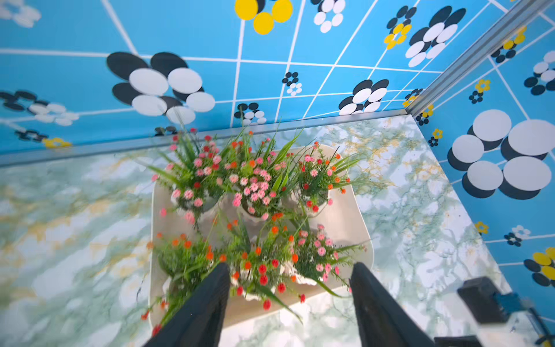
Seen from the camera, point (86, 152) lies at a depth of 38.7cm.
The camera's distance to point (413, 228) is greater than its distance to point (276, 71) by 9.8cm.
The camera is separated from point (510, 70) by 46.7cm.
Point (366, 212) sits 48.0cm from the camera.
